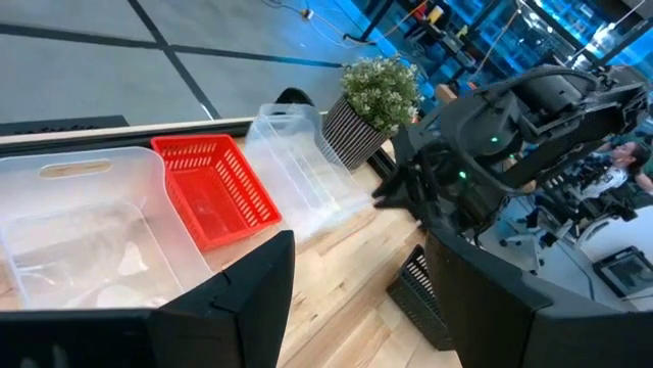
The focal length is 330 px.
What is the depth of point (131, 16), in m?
2.130
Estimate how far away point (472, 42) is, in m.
4.289
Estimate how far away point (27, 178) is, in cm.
29.7
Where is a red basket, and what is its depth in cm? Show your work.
Pixel: (225, 208)
Edges: (185, 136), (243, 238)
Apparent size = √((243 − 185)² + (238 − 136)²) = 117 px
Actual size ≈ 15.5 cm
Depth = focal length × actual size / apparent size = 330 × 15.5 / 117 = 43.7 cm
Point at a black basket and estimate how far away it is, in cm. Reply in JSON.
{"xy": [409, 290], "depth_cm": 52.2}
